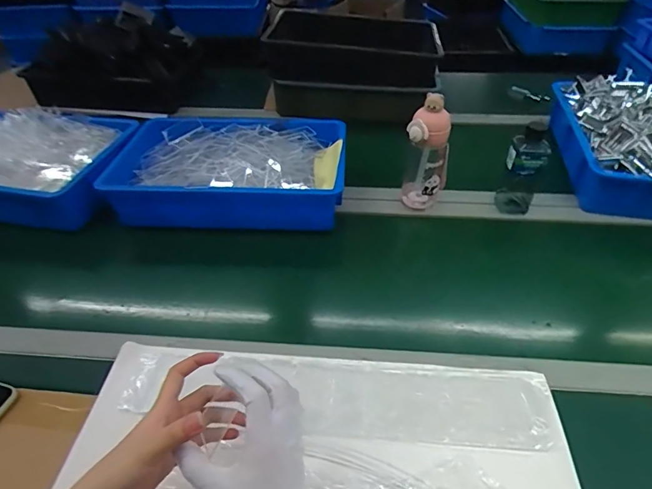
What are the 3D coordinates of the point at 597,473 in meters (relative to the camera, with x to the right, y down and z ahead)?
(0.295, 0.249, 0.460)

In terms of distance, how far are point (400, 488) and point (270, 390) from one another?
7.23 inches

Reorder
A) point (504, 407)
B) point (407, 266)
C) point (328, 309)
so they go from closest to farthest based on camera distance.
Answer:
point (504, 407) → point (407, 266) → point (328, 309)

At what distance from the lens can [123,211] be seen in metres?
0.78

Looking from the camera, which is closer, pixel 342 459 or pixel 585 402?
pixel 342 459

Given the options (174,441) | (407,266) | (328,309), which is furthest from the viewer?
(328,309)

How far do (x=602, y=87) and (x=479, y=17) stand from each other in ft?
3.85

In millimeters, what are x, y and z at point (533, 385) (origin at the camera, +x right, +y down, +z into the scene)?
(247, 169, 506)

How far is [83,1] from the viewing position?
1.91 m

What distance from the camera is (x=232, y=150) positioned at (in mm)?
790

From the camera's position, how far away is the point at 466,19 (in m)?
1.93

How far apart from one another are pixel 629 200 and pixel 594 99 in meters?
0.32

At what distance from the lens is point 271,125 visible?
0.87 metres

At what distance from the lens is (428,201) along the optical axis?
2.554 feet

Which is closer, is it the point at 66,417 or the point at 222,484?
the point at 222,484

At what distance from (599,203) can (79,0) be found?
7.259 ft

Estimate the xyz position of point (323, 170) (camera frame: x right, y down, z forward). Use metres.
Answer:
(-0.005, -0.136, 0.780)

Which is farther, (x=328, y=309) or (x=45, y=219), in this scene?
(x=328, y=309)

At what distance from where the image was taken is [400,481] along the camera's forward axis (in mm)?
442

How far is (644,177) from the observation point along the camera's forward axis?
2.352ft

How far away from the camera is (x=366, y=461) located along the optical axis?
459 mm

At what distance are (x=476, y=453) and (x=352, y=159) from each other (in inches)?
35.62

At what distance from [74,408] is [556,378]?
1.996 feet
